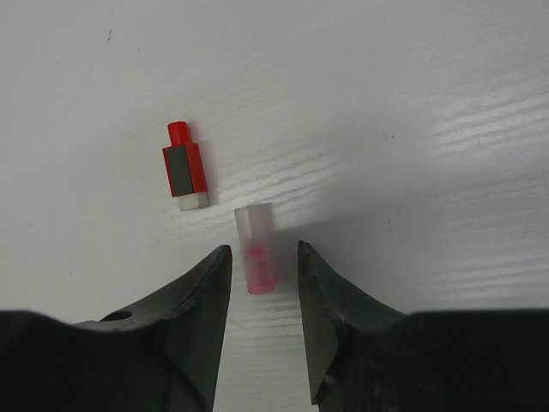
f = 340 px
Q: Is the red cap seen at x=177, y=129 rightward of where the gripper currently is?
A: no
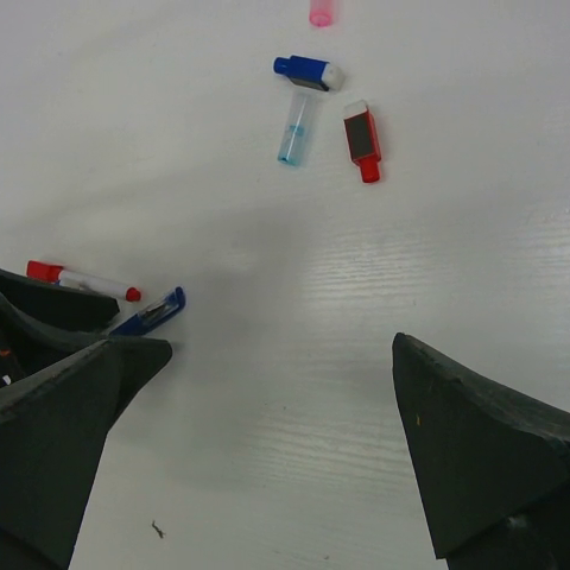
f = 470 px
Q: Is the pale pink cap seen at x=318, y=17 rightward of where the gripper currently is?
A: yes
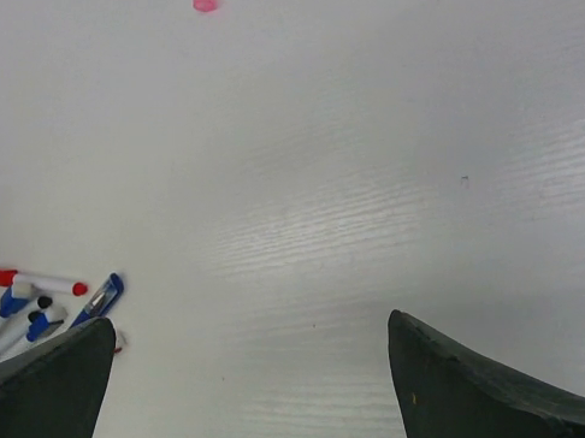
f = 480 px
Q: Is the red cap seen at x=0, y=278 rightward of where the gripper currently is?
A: no
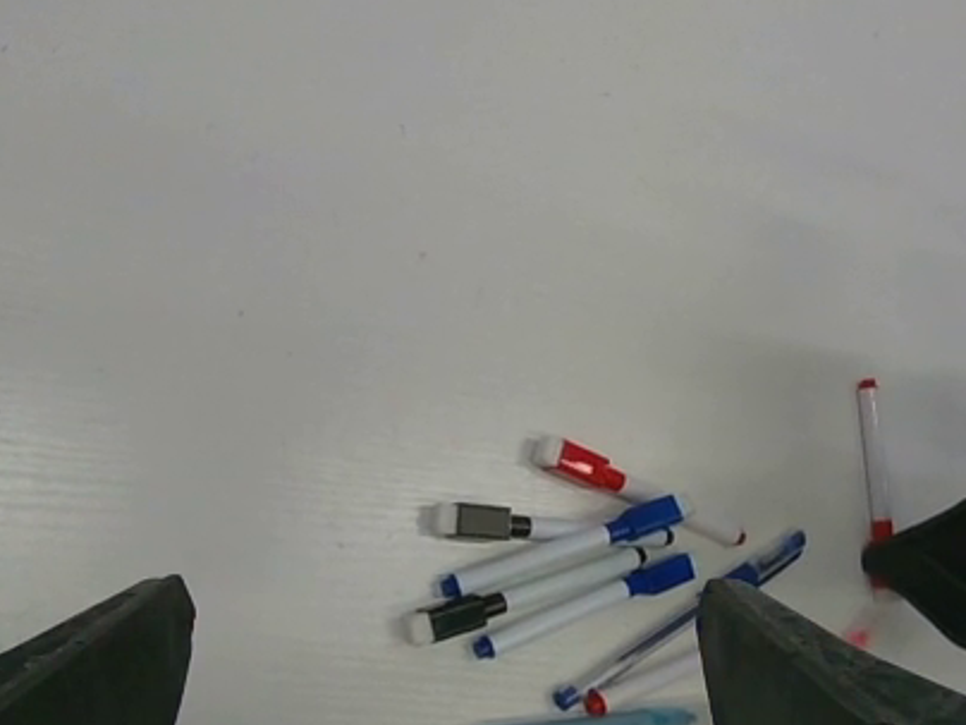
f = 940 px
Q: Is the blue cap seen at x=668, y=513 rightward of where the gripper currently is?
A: yes
